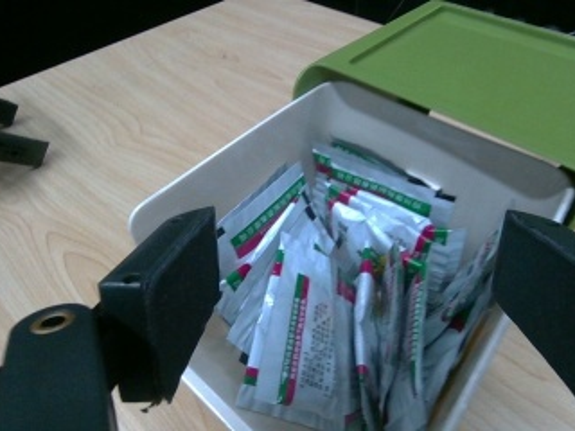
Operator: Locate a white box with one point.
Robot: <207, 184>
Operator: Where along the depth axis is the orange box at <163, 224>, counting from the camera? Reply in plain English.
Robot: This image doesn't seem to have an orange box in it.
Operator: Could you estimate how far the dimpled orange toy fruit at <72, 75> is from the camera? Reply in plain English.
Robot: No dimpled orange toy fruit in view, so I can't say.
